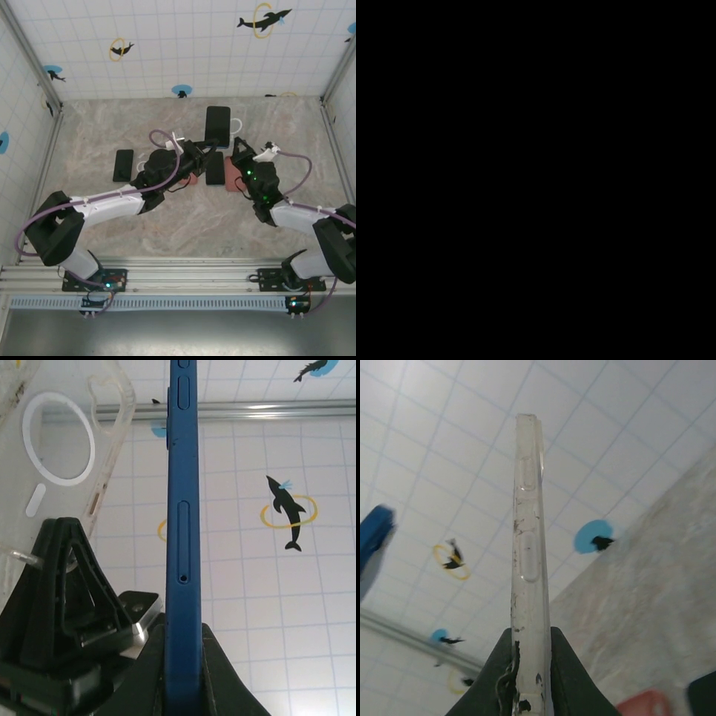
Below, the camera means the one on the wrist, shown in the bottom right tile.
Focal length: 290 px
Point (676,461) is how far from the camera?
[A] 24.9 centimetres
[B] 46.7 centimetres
B
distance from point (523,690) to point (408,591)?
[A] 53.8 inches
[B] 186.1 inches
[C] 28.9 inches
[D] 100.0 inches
C
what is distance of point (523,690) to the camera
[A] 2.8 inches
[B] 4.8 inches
A
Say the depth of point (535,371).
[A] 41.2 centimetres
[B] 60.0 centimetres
A
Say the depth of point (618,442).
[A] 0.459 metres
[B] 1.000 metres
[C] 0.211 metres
A
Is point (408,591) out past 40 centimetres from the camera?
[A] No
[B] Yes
B
